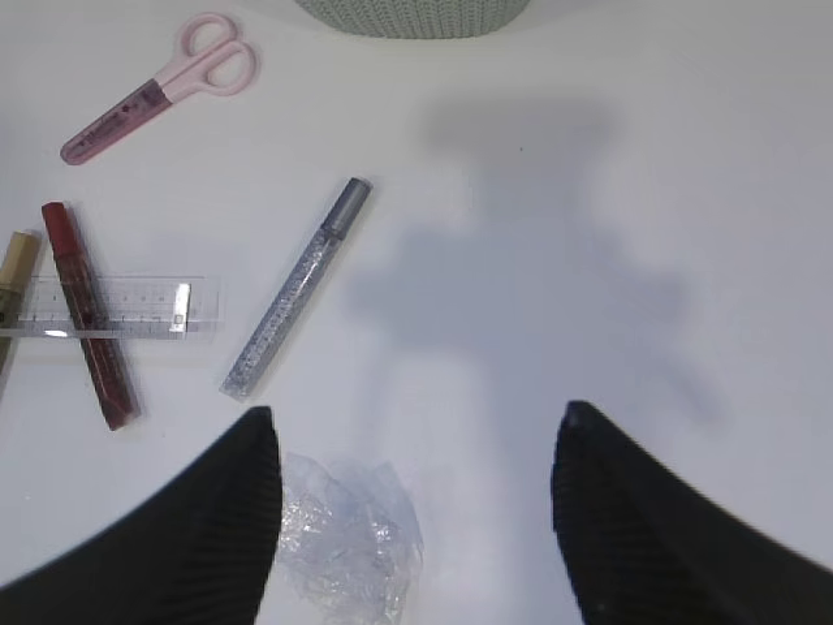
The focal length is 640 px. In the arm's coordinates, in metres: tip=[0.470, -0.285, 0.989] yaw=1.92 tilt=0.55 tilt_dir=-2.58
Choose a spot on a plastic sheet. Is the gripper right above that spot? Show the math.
Plastic sheet: at (345, 539)
Where the gripper would land: (457, 382)
Offset right in the picture ≈ -0.056 m
Offset up in the picture ≈ -0.075 m
Picture right, in the arm's axes = (cos(yaw), sin(yaw)) = (cos(1.92), sin(1.92)) = (-0.342, 0.940)
Picture up, in the arm's axes = (-sin(yaw), cos(yaw)) = (-0.940, -0.342)
Move = offset right * picture right + offset up * picture up = -0.056 * (-0.342, 0.940) + (-0.075) * (-0.940, -0.342) = (0.090, -0.027) m
New position = tip + move = (0.470, -0.285) + (0.090, -0.027) = (0.560, -0.312) m
Distance to move = sqrt(0.090^2 + (-0.027)^2) = 0.094 m
Lined up (within 0.02 m)? 0.094 >= 0.02, so no
